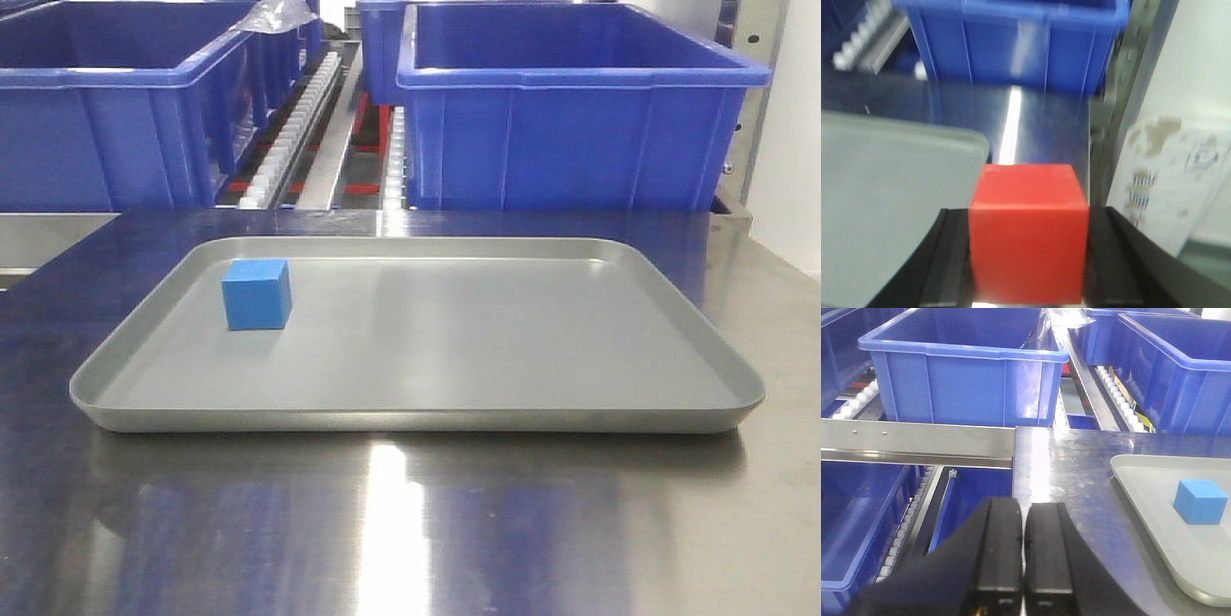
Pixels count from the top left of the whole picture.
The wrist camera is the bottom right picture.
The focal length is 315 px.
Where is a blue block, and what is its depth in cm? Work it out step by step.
Position in the image: (1199, 500)
Edge pixels: (1200, 480), (1200, 524)
Span in the image = 524 - 480 = 44 px
True span ~ 4.8 cm
Distance from the camera = focal length * true span / span in the image = 315 * 4.8 / 44 = 34.4 cm
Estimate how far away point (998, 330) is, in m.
0.965
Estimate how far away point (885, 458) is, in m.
0.627
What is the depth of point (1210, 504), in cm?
32.6
